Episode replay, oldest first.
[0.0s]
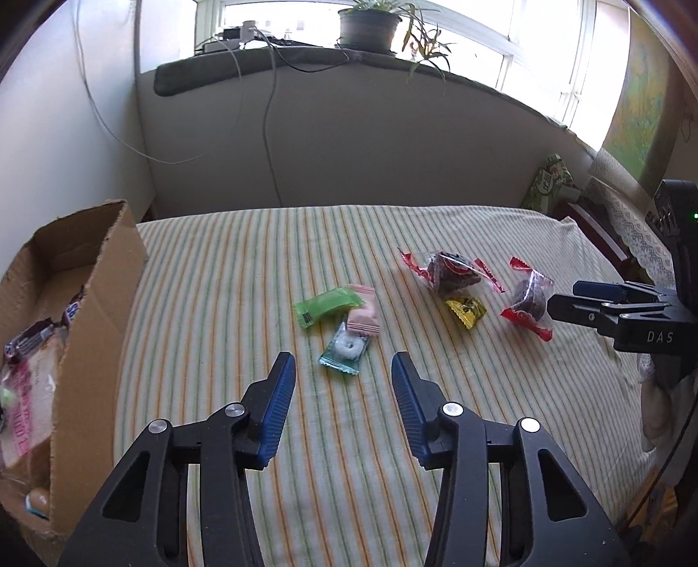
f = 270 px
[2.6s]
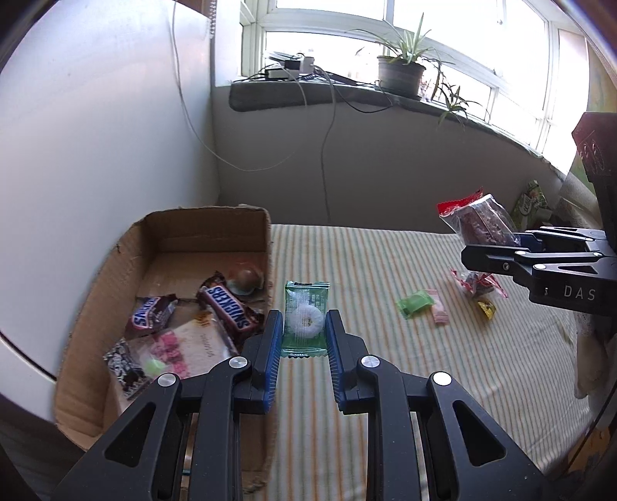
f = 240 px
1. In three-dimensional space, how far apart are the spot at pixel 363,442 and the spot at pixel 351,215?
0.638 meters
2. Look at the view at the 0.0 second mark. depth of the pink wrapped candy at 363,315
0.183 meters
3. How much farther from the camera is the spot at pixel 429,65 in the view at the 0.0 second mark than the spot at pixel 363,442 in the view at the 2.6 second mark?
0.283 meters
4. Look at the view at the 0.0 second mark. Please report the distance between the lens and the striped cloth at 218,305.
0.184 meters
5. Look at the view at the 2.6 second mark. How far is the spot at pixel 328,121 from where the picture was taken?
0.525 meters
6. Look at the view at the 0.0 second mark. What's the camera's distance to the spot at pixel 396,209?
0.291 meters
